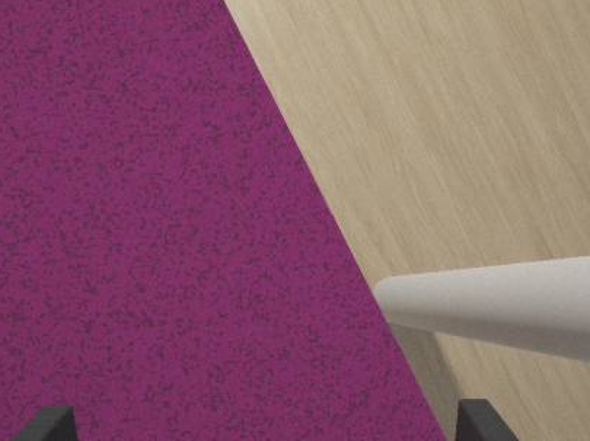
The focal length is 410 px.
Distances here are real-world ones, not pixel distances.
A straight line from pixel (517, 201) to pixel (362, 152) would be 342mm long.
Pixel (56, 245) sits 146mm from the camera.
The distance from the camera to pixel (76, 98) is 156mm.
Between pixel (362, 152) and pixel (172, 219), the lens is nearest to pixel (172, 219).
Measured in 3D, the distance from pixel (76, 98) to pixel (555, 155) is 965mm.
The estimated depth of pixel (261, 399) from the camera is 145mm.
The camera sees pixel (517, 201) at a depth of 851mm.
